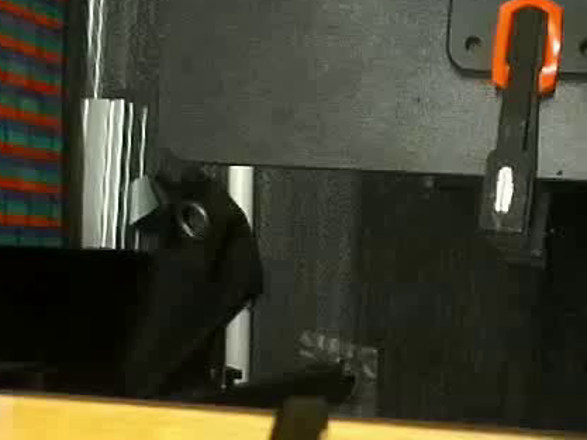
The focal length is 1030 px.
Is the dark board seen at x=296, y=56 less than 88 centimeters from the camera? Yes.
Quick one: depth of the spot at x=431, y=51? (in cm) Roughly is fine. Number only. 57
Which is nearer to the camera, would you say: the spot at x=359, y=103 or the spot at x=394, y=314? spot at x=359, y=103
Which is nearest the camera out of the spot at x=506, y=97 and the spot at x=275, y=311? spot at x=506, y=97
